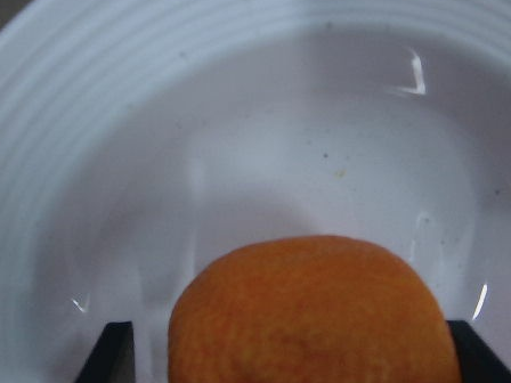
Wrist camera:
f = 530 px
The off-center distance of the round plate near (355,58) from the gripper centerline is 1.6 cm to the right.
